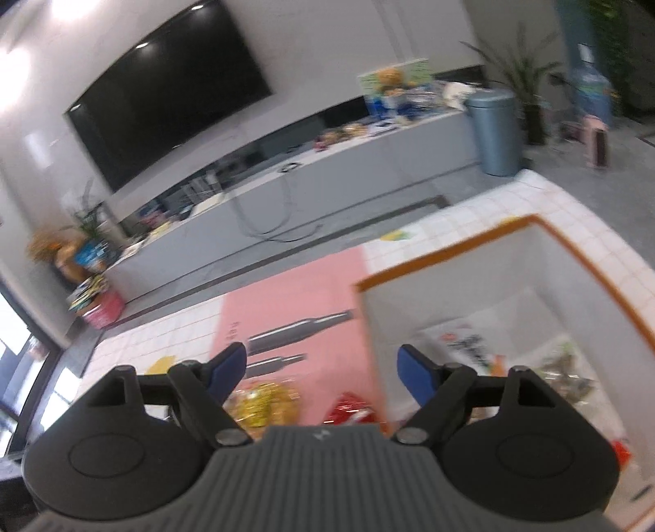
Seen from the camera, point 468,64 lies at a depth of 1.27 m.
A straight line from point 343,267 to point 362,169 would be 1.04 m long.
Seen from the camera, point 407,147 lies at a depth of 1.34 m.
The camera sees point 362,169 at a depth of 1.42 m.
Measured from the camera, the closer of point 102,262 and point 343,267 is point 343,267.
